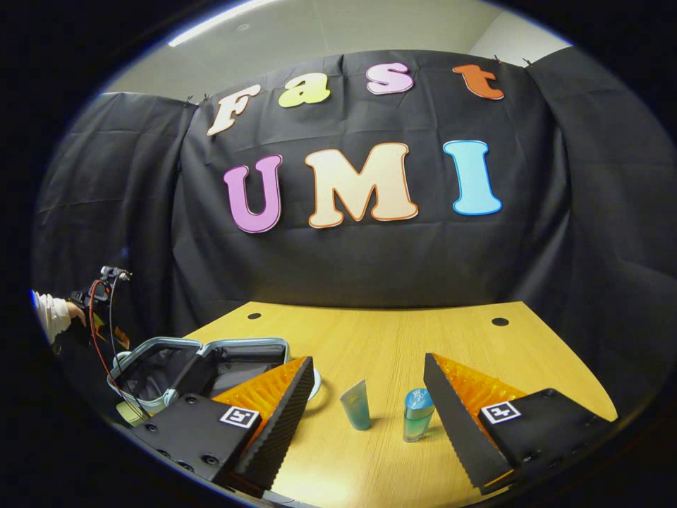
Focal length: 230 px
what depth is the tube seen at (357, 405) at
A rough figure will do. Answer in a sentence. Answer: The camera sees the tube seen at (357, 405) at a depth of 25 centimetres.
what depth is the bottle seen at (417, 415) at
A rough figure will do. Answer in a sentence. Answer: The camera sees the bottle seen at (417, 415) at a depth of 20 centimetres.
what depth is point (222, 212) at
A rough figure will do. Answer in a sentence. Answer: The camera sees point (222, 212) at a depth of 98 centimetres.
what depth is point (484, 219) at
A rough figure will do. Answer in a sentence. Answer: The camera sees point (484, 219) at a depth of 66 centimetres.
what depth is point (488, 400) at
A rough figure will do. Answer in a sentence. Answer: The camera sees point (488, 400) at a depth of 7 centimetres.
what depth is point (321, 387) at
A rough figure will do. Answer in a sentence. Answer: The camera sees point (321, 387) at a depth of 42 centimetres.
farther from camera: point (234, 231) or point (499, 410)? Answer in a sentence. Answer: Comparing point (234, 231) with point (499, 410), the object at greater depth is point (234, 231).
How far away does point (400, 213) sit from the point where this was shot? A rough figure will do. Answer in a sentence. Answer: The picture puts point (400, 213) at a depth of 75 centimetres.
